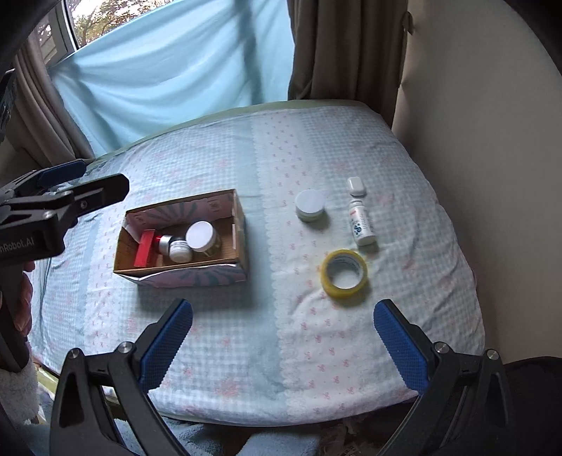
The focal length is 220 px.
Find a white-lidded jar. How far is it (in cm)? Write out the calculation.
Location: (202, 236)
Edge pixels: (190, 248), (216, 231)
Size in the image = √((216 - 190)² + (248 - 231)²) = 31 px
Physical size ≈ 6.7 cm
Depth = focal length × physical size / size in the image = 220 × 6.7 / 31 = 47.5 cm
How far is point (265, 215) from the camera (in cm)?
51.9
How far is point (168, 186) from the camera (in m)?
0.593
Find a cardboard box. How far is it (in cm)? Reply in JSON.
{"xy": [219, 208], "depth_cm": 48.2}
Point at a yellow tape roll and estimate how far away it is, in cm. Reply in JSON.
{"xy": [346, 259], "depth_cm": 43.8}
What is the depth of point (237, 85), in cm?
83.2
